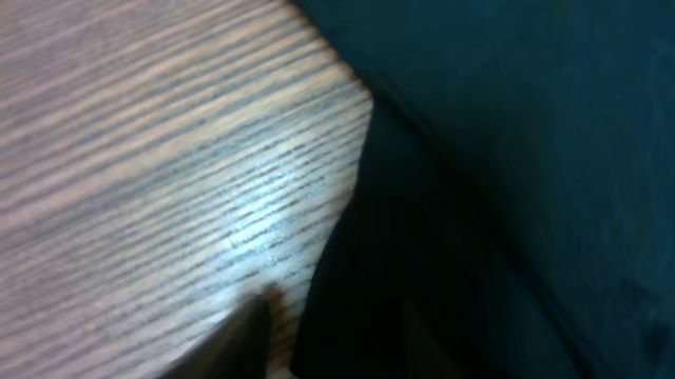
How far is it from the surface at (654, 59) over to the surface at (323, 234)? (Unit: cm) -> The 3D distance between the surface at (654, 59) and the surface at (323, 234) comes to 11.2 cm.
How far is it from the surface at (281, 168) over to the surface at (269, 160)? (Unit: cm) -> The 3D distance between the surface at (281, 168) and the surface at (269, 160) comes to 0.4 cm.
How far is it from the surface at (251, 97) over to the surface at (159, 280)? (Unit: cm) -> The 3D distance between the surface at (251, 97) and the surface at (159, 280) comes to 6.3 cm.
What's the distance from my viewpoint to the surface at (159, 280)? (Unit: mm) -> From where the picture was taken, the surface at (159, 280) is about 103 mm away.
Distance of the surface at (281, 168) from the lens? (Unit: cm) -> In camera coordinates, the surface at (281, 168) has a depth of 10.5 cm.
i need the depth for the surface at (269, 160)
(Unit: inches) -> Relative to the camera, the surface at (269, 160) sits at a depth of 4.1 in.
